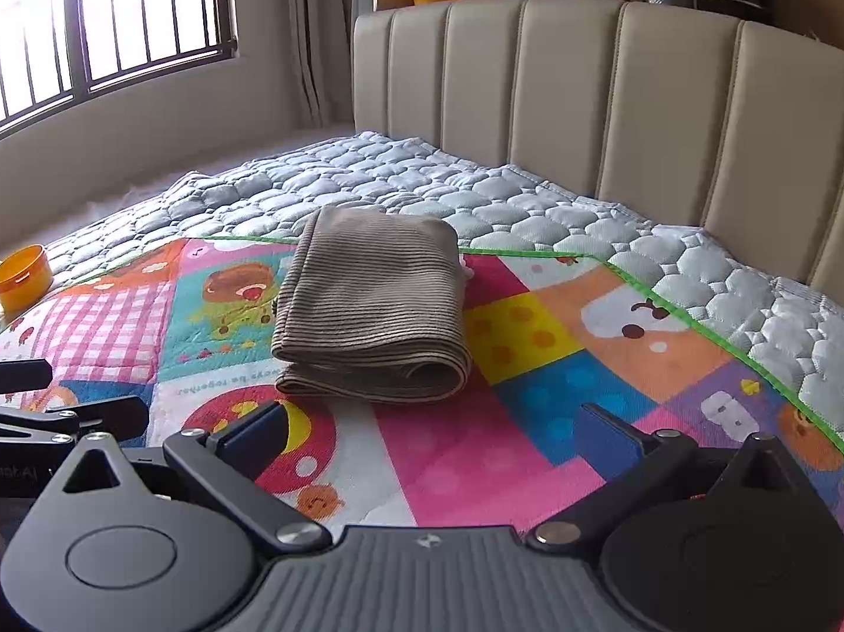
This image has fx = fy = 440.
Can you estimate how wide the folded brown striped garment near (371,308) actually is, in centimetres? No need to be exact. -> Measured across, the folded brown striped garment near (371,308) comes to 16 centimetres.
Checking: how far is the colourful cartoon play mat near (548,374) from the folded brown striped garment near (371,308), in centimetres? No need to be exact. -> The straight-line distance between the colourful cartoon play mat near (548,374) and the folded brown striped garment near (371,308) is 15 centimetres.
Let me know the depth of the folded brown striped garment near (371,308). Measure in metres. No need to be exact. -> The folded brown striped garment near (371,308) has a depth from the camera of 0.35 metres.
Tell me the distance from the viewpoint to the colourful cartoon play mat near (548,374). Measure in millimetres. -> The distance between the lens and the colourful cartoon play mat near (548,374) is 351 millimetres.
